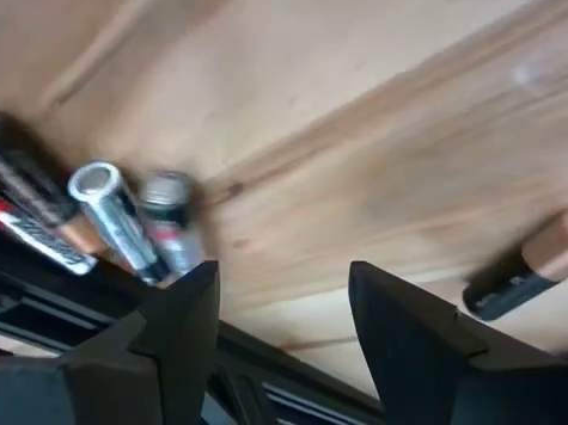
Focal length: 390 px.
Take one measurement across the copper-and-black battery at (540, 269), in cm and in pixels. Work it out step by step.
Actual size ≈ 1.7 cm
Edges: (524, 242), (551, 288)
Size in the image = √((551 − 524)² + (288 − 242)²) = 53 px
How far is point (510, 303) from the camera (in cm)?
13.4
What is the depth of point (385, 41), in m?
0.07
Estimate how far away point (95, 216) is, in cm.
11.3
